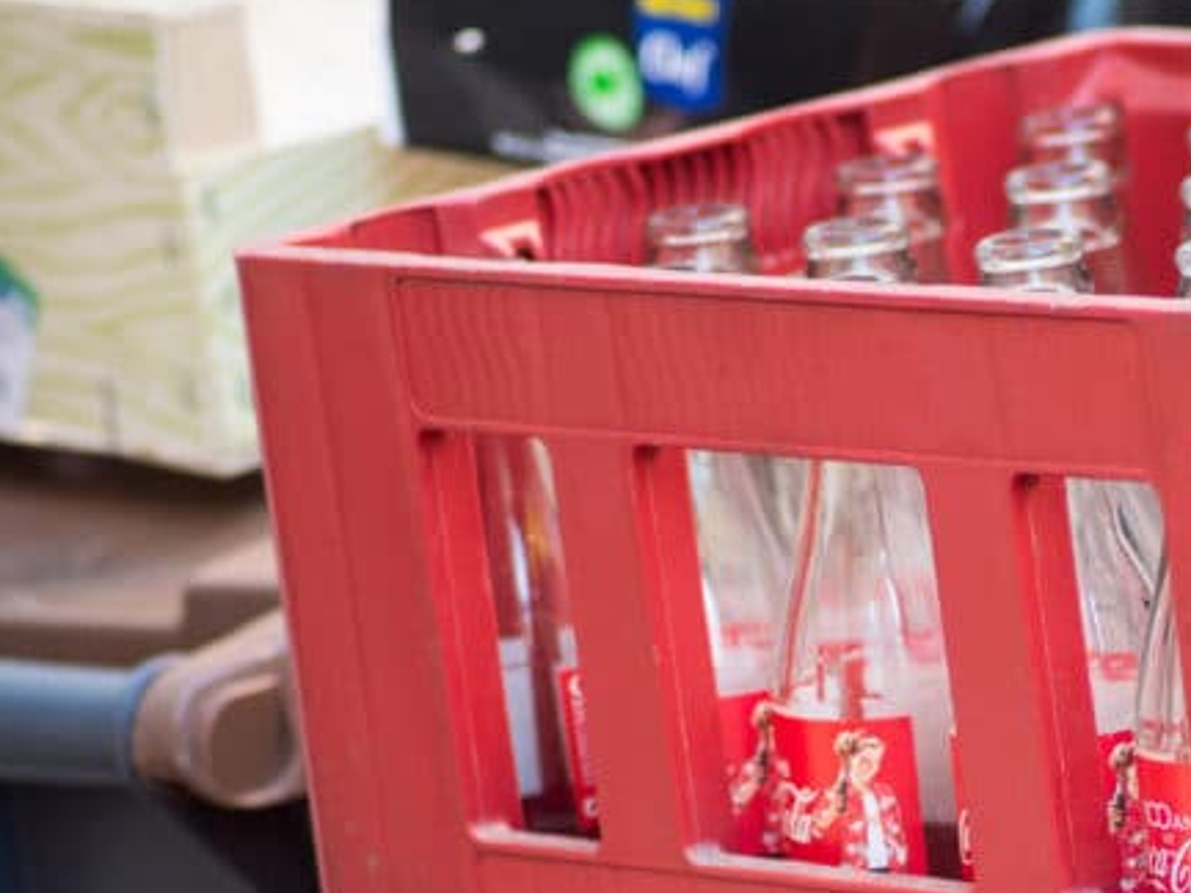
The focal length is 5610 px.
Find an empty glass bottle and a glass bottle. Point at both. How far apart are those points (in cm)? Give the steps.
Empty glass bottle: pixel (858, 646), depth ≈ 143.8 cm
Glass bottle: pixel (1162, 693), depth ≈ 137.0 cm
Offset in the image plane ≈ 7.8 cm
Depth offset = 143.8 - 137.0 = 6.8 cm
Straight-line distance = sqrt(offset in the image plane^2 + depth offset^2) = sqrt(7.8^2 + 6.8^2) = 10.3 cm
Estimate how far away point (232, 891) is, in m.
1.808
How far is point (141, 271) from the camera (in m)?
1.927
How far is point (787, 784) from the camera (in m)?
1.382
